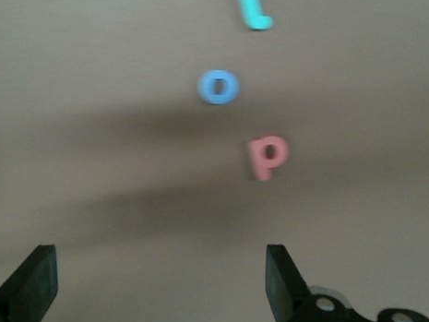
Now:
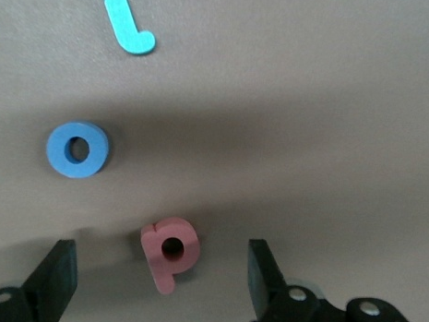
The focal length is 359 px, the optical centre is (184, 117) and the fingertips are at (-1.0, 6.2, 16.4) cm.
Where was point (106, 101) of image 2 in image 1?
[237, 57]
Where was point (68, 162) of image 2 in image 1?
[211, 94]
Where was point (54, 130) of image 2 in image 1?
[203, 73]
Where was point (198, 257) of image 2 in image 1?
[288, 158]
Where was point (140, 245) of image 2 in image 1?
[246, 147]
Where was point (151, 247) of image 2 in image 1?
[254, 149]
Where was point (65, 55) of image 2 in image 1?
[210, 28]
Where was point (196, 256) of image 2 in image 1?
[286, 157]
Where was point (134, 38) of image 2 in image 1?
[257, 19]
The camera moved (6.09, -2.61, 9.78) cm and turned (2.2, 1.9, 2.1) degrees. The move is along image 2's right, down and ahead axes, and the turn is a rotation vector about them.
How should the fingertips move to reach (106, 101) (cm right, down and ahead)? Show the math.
Same point in image 1: (237, 57)
Lens distortion: small
With the camera's turn undone = (237, 57) rotated by (-2.2, -1.9, -2.1) degrees = (223, 70)
Disparity in x = 223 - 106 = 117 px
Pixels from centre = 223 - 184 = 39 px
Depth = (focal length × move right - pixels from centre × move ahead) / disparity = (359 × 6.09 - 39 × 9.78) / 117 = (2186.31 - 381.42) / 117 = 1804.89 / 117 = 15.4 cm
Right of the camera = (x - centre x) × depth / focal length = (106 - 184) × 15.4 / 359 = -3.3 cm
Down from the camera = (y - centre y) × depth / focal length = (101 - 117) × 15.4 / 359 = -0.7 cm
Offset = (right, down, depth) - fingertips = (-3.3, -0.7, 15.4) - (-1.0, 6.2, 16.4) = (-2.3, -6.9, -1.0) cm
Between the fingers? no
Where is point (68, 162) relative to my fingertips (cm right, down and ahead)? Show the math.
Same point in image 1: (211, 94)
Lens distortion: small
With the camera's turn undone = (211, 94) rotated by (-2.2, -1.9, -2.1) degrees = (198, 107)
Disparity in x = 198 - 68 = 130 px
Pixels from centre = 198 - 184 = 14 px
Depth = (focal length × move right - pixels from centre × move ahead) / disparity = (359 × 6.09 - 14 × 9.78) / 130 = (2186.31 - 136.92) / 130 = 2049.39 / 130 = 15.8 cm
Right of the camera = (x - centre x) × depth / focal length = (68 - 184) × 15.8 / 359 = -5.1 cm
Down from the camera = (y - centre y) × depth / focal length = (162 - 117) × 15.8 / 359 = 2.0 cm
Offset = (right, down, depth) - fingertips = (-5.1, 2.0, 15.8) - (-1.0, 6.2, 16.4) = (-4.1, -4.2, -0.6) cm
Between the fingers? no
